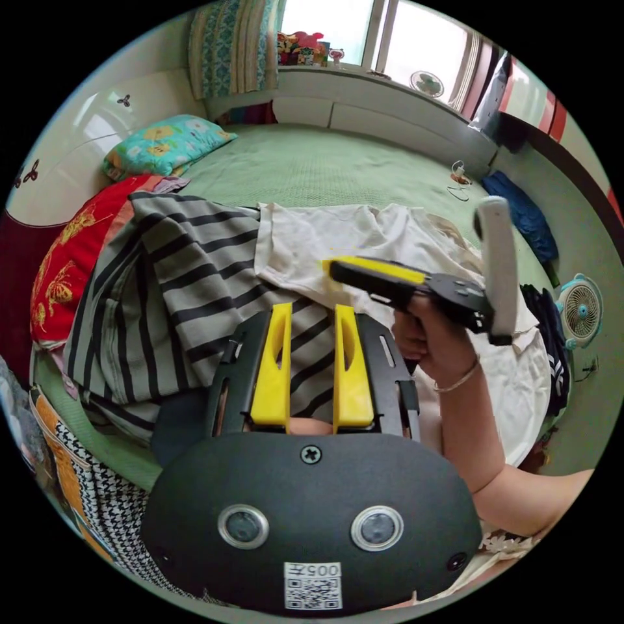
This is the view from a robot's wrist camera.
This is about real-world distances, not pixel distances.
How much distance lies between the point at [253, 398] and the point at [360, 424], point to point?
0.044 meters

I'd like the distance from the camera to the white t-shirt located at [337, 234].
0.328 meters

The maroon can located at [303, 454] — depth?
not in frame

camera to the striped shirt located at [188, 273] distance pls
0.152 meters

